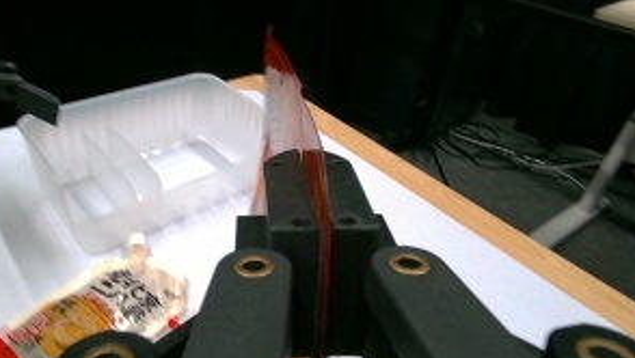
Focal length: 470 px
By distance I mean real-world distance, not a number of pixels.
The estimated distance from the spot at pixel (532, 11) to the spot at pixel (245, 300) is 1.209 m.
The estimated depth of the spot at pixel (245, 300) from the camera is 0.062 m.
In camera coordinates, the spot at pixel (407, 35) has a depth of 1.697 m.
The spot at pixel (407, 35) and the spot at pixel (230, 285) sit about 1.747 m from each other.
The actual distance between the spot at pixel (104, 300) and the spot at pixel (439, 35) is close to 1.518 m.
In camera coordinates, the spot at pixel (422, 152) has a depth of 1.958 m.
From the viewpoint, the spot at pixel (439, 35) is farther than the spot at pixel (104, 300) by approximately 1.266 m.
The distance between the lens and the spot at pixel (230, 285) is 0.065 m.
